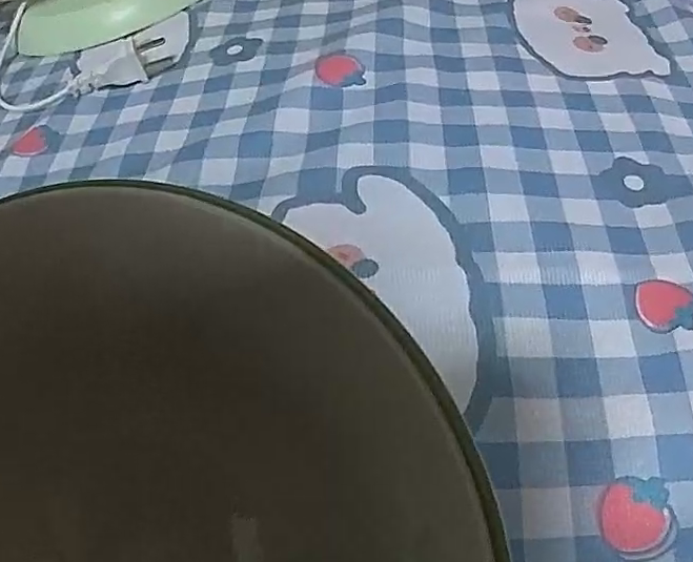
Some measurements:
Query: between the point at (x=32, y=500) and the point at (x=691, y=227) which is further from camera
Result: the point at (x=691, y=227)
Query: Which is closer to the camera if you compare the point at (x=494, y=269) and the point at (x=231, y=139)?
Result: the point at (x=494, y=269)
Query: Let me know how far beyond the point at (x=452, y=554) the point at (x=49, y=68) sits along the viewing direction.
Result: ~29.8cm
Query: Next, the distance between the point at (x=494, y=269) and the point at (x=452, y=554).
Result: ~16.3cm
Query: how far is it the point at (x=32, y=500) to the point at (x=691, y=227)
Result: ~23.4cm
